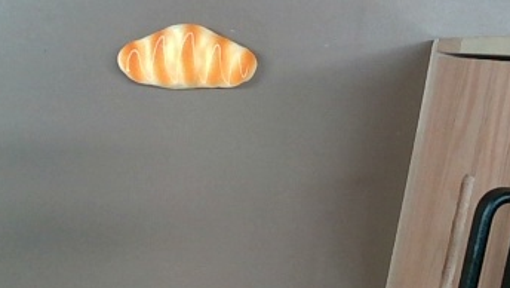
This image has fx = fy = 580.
Not the length, the width: how wide is the croissant? Roughly 6.2 cm.
Compute the real length of the croissant. Roughly 13.5 cm.
